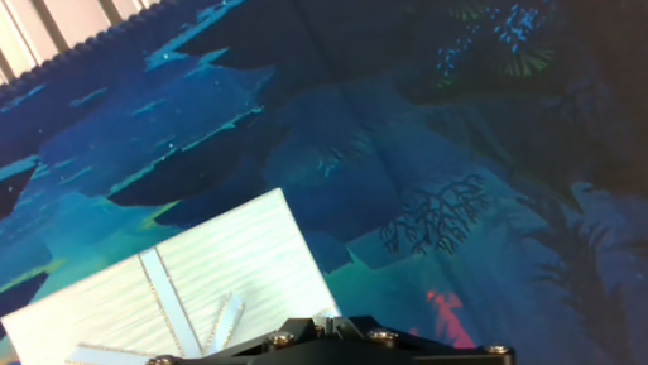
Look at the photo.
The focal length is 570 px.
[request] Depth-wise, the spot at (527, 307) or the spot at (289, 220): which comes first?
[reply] The spot at (289, 220), I think.
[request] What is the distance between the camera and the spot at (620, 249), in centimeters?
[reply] Around 38.5 cm.
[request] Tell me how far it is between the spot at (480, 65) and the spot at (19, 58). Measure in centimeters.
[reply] Straight line: 30.8 cm.
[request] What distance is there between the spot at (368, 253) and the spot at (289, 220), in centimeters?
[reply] Just about 9.3 cm.
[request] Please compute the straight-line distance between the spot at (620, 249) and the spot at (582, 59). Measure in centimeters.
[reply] Roughly 13.2 cm in a straight line.
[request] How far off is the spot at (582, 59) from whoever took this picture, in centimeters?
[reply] Somewhere near 38.9 cm.
